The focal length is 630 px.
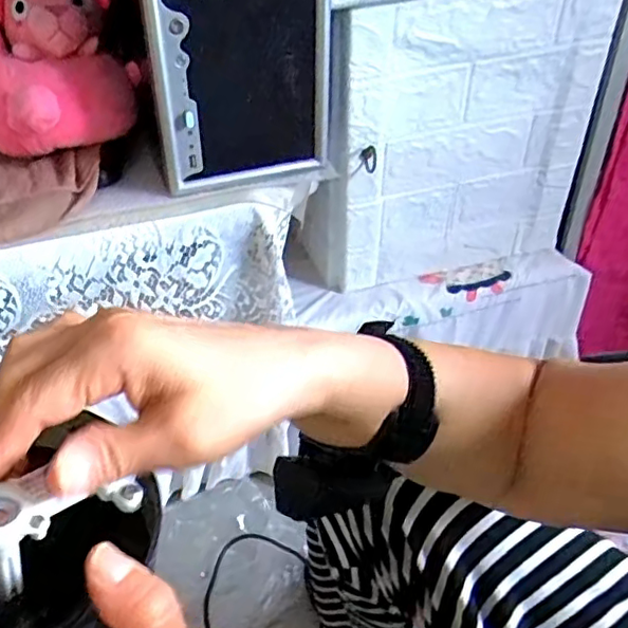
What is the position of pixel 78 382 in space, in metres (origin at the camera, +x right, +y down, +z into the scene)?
(-0.084, 0.024, 0.213)

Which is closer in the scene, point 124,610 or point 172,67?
point 124,610

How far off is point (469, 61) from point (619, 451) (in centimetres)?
62.0

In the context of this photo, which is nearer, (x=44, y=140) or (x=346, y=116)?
(x=44, y=140)

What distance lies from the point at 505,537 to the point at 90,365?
0.326m

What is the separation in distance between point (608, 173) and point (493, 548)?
0.755m

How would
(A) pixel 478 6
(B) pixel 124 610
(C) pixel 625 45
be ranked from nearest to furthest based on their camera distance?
(B) pixel 124 610 < (A) pixel 478 6 < (C) pixel 625 45

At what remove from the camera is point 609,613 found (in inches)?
16.88

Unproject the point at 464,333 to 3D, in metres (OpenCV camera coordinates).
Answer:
(0.217, 0.032, 0.997)

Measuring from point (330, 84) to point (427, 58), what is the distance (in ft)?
0.459

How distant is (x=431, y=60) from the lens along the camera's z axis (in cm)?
80.8

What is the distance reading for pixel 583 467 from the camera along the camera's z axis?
336 mm

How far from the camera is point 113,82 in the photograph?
2.374 feet

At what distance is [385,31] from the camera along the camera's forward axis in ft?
2.462

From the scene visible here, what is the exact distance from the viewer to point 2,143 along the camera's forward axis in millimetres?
718

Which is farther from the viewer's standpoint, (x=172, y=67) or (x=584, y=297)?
(x=584, y=297)

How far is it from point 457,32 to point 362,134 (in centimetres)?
15.3

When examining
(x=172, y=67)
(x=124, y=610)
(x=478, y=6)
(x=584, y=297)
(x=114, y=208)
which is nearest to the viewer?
(x=124, y=610)

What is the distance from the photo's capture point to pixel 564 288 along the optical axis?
1045mm

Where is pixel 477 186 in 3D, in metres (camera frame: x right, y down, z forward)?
(0.219, -0.176, 0.945)

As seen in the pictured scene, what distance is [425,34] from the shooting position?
78.3 centimetres

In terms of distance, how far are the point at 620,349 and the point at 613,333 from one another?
0.045 m

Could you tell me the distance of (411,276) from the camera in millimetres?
982
